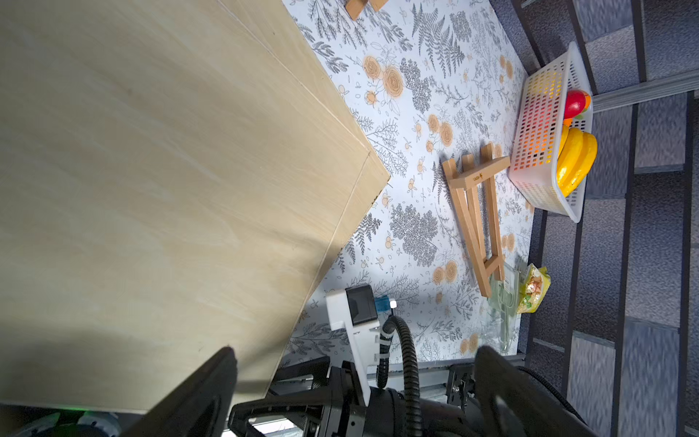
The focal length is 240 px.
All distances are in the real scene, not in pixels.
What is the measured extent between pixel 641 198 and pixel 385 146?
0.752 metres

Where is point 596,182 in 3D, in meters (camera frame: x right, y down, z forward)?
(0.705, -0.094, 0.711)

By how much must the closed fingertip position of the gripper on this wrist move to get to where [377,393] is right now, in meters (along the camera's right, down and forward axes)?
(0.022, 0.100, 0.129)

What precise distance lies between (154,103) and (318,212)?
0.165 metres

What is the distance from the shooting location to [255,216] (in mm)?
237

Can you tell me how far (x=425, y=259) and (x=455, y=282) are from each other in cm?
10.9

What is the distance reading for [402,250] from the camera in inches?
14.98

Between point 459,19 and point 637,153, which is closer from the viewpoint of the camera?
point 459,19

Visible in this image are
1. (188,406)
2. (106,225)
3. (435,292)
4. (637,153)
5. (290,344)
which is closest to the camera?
(188,406)

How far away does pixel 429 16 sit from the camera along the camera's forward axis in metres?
0.409

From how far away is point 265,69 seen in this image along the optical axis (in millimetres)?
240

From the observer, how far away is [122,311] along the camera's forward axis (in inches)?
7.15

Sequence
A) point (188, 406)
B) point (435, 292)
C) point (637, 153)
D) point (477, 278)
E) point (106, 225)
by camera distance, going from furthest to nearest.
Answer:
point (637, 153) → point (477, 278) → point (435, 292) → point (106, 225) → point (188, 406)

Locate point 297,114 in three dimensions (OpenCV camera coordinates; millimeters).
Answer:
(-60, -102, 261)

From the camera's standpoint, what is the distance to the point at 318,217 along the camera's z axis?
280 mm

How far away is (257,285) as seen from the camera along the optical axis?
0.791ft

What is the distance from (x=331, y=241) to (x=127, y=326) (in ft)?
0.615

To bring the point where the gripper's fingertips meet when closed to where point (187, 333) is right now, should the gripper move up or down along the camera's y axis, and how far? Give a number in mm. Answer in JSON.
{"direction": "down", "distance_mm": 42}

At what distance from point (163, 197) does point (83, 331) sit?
0.099 m

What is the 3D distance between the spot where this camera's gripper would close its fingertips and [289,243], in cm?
17.9

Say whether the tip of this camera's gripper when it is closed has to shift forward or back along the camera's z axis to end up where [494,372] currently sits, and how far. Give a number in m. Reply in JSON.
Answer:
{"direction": "back", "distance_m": 0.017}

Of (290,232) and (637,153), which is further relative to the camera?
(637,153)

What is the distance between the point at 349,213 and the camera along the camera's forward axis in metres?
0.309

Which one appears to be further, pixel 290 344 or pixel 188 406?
pixel 290 344

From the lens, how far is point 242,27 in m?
0.226

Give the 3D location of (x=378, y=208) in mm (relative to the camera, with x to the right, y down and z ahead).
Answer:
(36, -12, 349)

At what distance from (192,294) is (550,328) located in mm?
878
